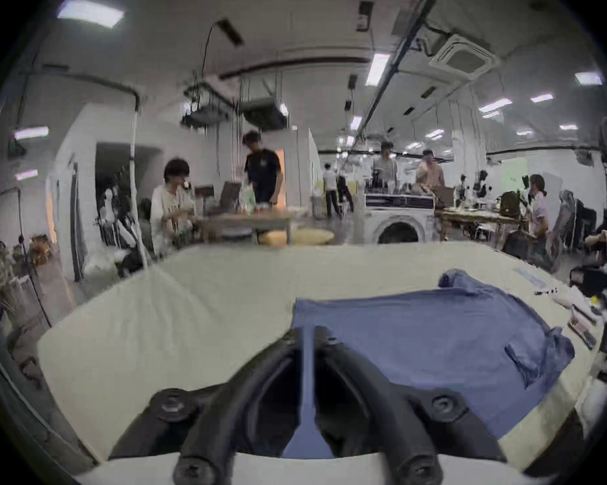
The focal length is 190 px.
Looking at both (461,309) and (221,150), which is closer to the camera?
(461,309)

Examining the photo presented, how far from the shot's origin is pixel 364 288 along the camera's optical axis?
1.804ft

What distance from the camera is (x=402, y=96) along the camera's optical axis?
18.215 ft

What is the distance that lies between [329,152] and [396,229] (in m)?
7.11

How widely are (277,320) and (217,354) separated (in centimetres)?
16.0

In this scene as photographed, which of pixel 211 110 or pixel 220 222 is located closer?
pixel 220 222

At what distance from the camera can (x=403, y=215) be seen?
1.28m

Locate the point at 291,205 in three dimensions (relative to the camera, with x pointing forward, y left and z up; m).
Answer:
(6.273, 0.414, 1.259)

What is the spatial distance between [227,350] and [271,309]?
169 millimetres

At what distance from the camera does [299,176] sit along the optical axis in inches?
237.52

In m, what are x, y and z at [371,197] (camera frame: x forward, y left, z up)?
(1.292, -0.491, 0.333)

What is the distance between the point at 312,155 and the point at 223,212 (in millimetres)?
5894

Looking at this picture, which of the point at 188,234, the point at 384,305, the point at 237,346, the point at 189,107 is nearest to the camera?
the point at 237,346

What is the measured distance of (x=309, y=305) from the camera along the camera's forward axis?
47.8 centimetres

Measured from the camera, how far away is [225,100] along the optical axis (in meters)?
3.94

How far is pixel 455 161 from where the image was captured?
4715 mm

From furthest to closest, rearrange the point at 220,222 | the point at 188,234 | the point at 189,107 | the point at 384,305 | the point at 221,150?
the point at 221,150 → the point at 189,107 → the point at 188,234 → the point at 220,222 → the point at 384,305

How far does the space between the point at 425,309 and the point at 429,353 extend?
16.2cm

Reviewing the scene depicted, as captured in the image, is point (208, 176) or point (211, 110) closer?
point (211, 110)

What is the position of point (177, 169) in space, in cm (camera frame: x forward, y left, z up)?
(122.4, 101.1, 58.8)

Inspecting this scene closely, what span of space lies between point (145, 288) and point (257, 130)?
22.840 ft

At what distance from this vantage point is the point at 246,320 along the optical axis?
414 millimetres

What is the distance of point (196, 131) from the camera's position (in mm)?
4564
